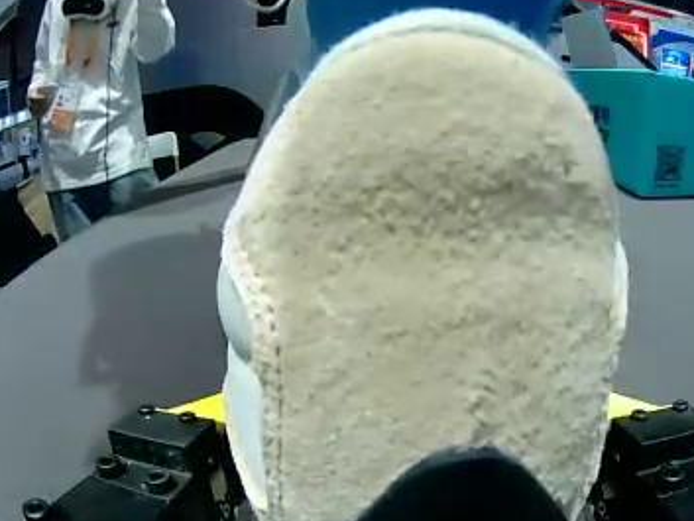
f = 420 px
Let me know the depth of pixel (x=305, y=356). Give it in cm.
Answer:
About 5.6 centimetres.
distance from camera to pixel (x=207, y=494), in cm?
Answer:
About 7.3 centimetres.
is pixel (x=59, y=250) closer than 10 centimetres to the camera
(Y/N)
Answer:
N.
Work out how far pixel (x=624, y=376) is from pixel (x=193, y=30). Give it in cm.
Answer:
About 289.2 centimetres.
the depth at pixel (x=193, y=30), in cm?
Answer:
About 230.7 centimetres.
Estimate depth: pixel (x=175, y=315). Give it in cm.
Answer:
About 23.4 centimetres.
